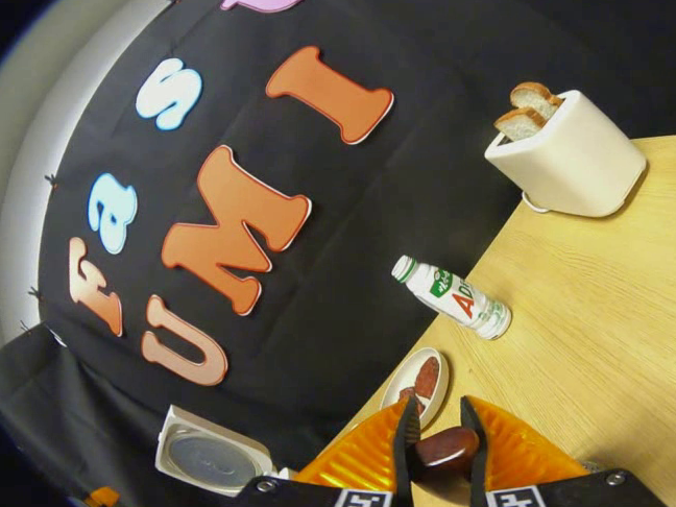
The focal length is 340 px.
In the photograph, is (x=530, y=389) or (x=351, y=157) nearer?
(x=530, y=389)

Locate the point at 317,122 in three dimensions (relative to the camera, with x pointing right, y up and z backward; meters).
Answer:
(-0.061, 0.328, -0.708)

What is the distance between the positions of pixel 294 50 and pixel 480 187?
594 mm

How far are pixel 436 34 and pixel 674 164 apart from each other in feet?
2.113

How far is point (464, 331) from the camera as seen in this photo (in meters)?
0.499

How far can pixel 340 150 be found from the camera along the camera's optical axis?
713 mm

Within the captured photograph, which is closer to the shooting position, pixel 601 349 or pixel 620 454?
pixel 620 454

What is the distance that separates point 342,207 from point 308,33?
0.513m

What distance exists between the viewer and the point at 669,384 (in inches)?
5.09

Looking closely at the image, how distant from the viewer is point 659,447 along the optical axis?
0.104m

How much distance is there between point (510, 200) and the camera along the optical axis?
2.233 ft

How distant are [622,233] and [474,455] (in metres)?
0.340

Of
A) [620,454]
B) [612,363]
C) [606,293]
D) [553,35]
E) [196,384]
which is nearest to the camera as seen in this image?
[620,454]

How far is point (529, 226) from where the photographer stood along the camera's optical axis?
0.499 meters

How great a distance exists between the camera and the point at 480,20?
23.16 inches

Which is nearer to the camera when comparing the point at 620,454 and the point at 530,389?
the point at 620,454

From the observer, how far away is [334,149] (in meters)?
0.715

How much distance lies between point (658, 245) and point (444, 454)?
30.3 cm

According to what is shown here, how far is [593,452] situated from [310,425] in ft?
3.504

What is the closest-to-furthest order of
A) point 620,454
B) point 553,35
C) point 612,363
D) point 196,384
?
point 620,454
point 612,363
point 553,35
point 196,384

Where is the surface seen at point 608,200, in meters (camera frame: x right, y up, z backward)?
(0.290, 0.068, -0.276)

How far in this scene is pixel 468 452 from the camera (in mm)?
83

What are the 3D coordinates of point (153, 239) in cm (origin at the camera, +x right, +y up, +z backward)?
(-53.4, 4.2, -85.3)
